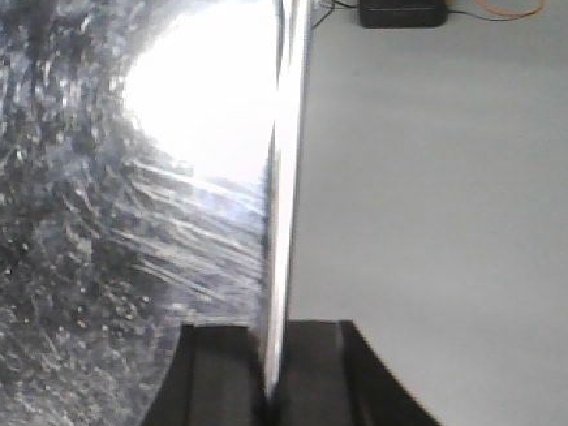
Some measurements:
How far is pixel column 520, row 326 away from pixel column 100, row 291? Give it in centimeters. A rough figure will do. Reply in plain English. roughly 102 centimetres
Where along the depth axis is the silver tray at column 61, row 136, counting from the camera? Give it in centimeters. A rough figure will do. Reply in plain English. 16 centimetres from the camera.
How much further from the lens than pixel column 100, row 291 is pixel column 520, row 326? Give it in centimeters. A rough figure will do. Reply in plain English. 91 centimetres more distance.
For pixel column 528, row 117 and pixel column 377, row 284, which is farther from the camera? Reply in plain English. Pixel column 528, row 117, I'd say.
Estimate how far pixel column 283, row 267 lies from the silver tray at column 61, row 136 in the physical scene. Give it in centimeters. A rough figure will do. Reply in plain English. Around 7 centimetres, point to point.
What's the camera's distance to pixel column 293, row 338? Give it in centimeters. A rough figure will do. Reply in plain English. 11 centimetres or so.
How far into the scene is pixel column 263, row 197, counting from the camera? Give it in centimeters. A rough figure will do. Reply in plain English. About 16 centimetres from the camera.
